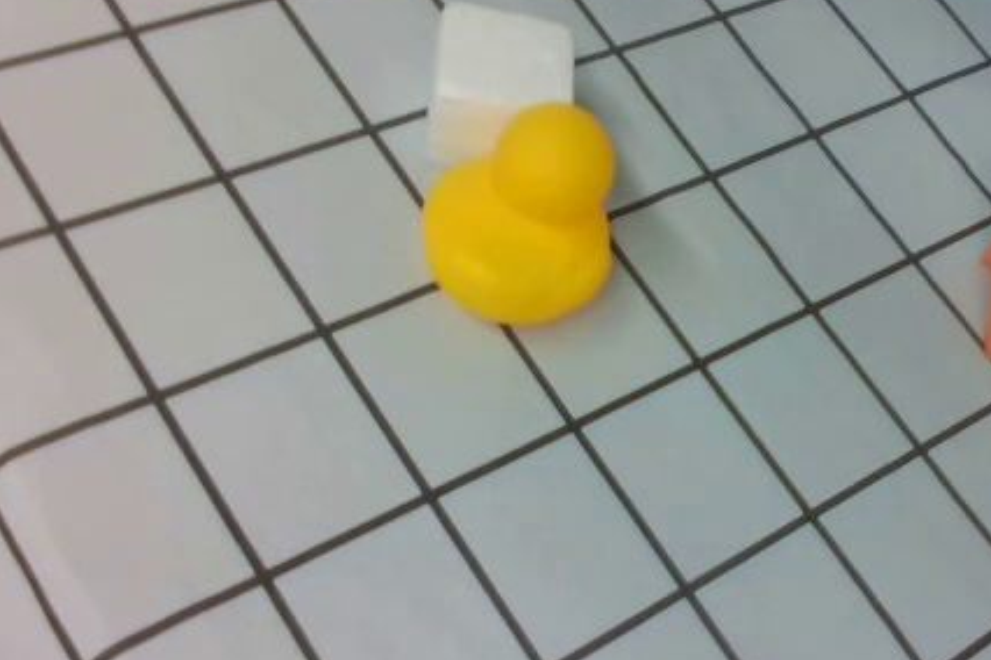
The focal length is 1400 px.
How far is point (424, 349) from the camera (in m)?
0.336
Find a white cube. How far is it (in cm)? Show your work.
Position in the image: (501, 68)
Edges: (433, 85), (573, 85)
Size in the image = 573 - 433 = 140 px
Real size: about 3.5 cm
Distance from the camera = focal length * real size / size in the image = 1400 * 3.5 / 140 = 35.0 cm
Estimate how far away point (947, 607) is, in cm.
34.2
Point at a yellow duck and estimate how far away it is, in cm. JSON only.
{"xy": [522, 224], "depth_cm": 33.4}
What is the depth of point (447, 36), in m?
0.353
